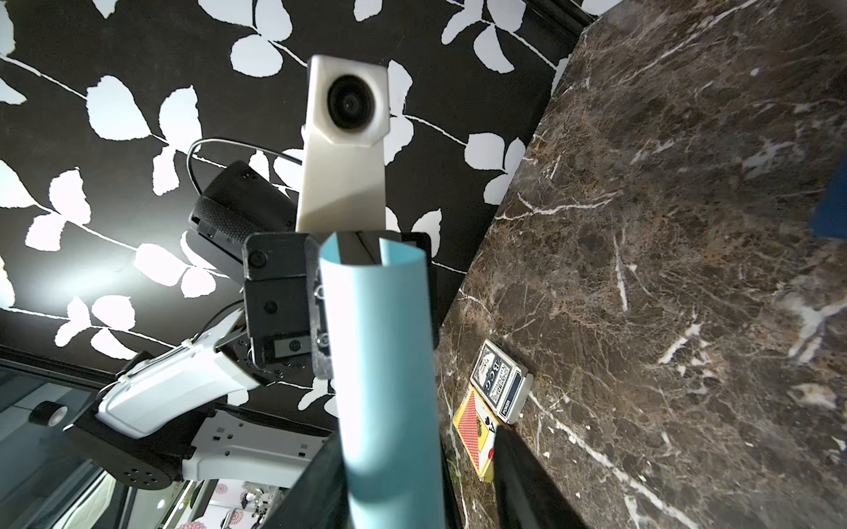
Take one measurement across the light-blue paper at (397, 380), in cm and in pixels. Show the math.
Physical span ≈ 2.4 cm
Edge pixels: (333, 386), (434, 377)
Span in pixels = √((434 - 333)² + (386 - 377)²) = 101 px
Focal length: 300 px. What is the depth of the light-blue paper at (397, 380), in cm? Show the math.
Depth = focal length × physical span / span in pixels = 300 × 2.4 / 101 = 7.1 cm
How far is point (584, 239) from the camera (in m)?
0.364
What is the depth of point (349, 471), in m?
0.073
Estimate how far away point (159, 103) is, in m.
0.528
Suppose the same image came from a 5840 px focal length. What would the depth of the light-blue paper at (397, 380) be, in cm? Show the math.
Depth = focal length × physical span / span in pixels = 5840 × 2.4 / 101 = 138.8 cm
